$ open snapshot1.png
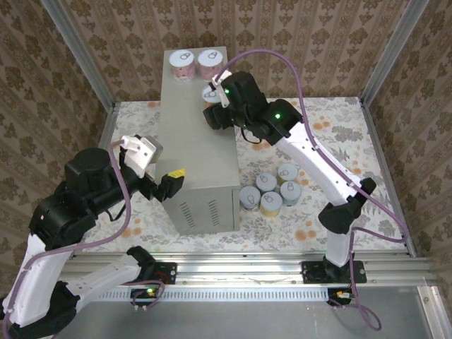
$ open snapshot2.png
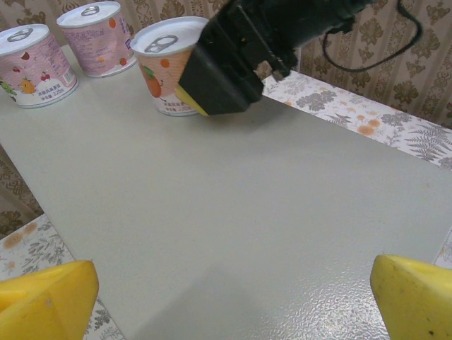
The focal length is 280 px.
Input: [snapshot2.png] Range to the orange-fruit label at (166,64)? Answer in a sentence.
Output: The range from the camera to the orange-fruit label at (166,64) is 22.2 cm.
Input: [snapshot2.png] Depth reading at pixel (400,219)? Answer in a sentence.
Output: The distance between the lens and pixel (400,219) is 16.2 cm.
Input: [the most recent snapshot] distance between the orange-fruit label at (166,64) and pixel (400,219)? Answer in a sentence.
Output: From the orange-fruit label at (166,64) to pixel (400,219) it is 20.1 cm.
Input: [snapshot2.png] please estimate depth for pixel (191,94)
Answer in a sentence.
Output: The scene depth at pixel (191,94) is 21.5 cm.
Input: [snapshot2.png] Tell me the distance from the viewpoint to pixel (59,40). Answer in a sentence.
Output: As far as I can tell, pixel (59,40) is 53.2 cm from the camera.
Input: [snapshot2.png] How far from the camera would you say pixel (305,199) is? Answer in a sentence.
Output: As far as I can tell, pixel (305,199) is 18.1 cm from the camera.
